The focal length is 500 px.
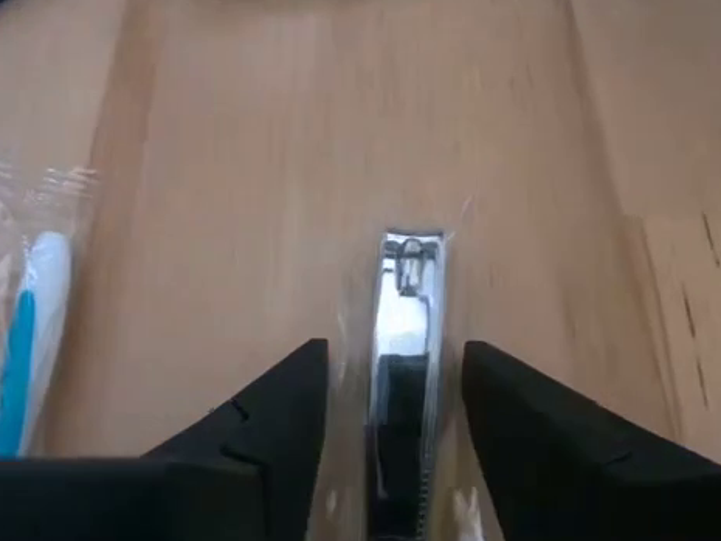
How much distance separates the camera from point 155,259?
0.122 m

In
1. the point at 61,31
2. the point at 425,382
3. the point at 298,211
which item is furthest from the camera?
the point at 61,31

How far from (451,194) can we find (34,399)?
105mm

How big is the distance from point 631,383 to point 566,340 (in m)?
0.016

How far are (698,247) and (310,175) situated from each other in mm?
98

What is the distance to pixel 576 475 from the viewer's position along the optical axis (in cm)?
6.1

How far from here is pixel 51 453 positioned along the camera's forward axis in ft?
0.345

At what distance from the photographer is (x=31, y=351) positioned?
0.106 m

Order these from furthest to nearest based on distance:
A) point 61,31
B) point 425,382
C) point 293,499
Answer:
point 61,31
point 425,382
point 293,499

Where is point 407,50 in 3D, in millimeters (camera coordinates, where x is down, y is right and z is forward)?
(-64, 14, 147)

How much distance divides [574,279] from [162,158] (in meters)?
0.109

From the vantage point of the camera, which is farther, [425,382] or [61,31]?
[61,31]

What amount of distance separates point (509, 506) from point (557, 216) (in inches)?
2.88

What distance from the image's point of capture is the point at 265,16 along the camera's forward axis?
15.2 centimetres

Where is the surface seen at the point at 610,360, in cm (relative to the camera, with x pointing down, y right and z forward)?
(2.0, 5.6, 11.3)

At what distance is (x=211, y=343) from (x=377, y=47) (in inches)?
3.80

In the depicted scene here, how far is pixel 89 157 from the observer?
133 mm

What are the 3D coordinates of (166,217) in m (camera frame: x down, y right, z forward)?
(-0.013, -0.049, 0.126)

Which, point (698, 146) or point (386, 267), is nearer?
point (386, 267)

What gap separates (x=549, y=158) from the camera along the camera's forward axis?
133 millimetres

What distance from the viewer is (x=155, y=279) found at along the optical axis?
0.393ft

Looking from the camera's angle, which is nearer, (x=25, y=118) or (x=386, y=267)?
(x=386, y=267)

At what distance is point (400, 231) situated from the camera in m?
0.122
